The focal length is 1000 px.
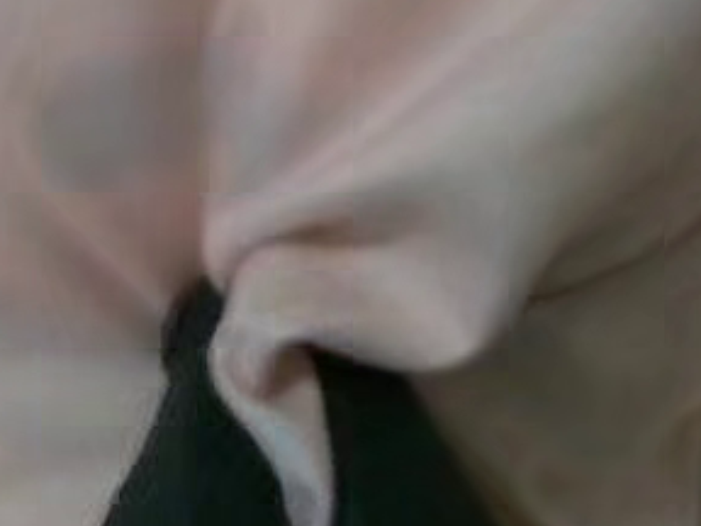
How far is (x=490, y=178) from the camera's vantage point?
0.082 metres

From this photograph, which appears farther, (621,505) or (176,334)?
(621,505)

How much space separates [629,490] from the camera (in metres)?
0.116

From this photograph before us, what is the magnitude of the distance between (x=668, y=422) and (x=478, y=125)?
0.173 feet

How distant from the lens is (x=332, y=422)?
76mm

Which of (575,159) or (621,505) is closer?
(575,159)

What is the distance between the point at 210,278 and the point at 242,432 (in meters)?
0.015

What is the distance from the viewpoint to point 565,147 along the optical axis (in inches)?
3.29

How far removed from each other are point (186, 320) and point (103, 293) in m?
0.021

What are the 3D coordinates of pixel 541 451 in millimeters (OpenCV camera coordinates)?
(18, 18, 103)

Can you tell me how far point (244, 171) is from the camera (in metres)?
0.084

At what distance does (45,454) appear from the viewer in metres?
0.109

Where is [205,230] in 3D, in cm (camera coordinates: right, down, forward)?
(-1.2, -0.3, 8.6)

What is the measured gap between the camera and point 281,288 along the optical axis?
0.079 m

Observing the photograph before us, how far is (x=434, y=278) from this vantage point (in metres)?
0.082

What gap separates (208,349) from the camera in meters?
0.078

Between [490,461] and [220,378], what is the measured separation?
31 millimetres

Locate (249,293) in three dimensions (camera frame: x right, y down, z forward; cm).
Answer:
(-0.8, 0.2, 7.9)

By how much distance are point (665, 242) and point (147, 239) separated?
5.2 centimetres
